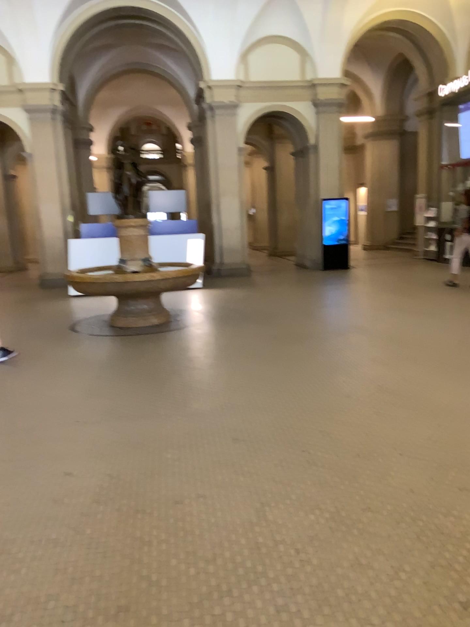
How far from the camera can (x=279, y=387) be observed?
4.39 meters

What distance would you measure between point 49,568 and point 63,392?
2.42 metres

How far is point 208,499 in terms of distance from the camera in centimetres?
269

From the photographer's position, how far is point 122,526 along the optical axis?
2492 millimetres

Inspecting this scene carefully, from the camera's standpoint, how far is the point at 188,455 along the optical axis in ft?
10.5

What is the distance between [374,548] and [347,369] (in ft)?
8.39

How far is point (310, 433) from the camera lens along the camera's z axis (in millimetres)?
3449

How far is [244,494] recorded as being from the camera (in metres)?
2.73

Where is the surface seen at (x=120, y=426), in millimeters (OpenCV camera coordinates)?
(-828, 817, 3711)

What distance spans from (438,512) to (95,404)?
2707 mm

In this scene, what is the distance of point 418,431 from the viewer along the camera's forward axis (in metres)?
3.38

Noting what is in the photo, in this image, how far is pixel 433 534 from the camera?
2318 mm

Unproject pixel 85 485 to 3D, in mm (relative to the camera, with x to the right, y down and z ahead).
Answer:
(-837, 965, 2896)

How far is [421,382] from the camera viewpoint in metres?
4.29

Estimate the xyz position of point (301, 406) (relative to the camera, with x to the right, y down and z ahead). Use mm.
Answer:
(493, 718, 3934)

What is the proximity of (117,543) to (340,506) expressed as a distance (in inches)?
42.4

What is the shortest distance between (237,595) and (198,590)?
16 cm
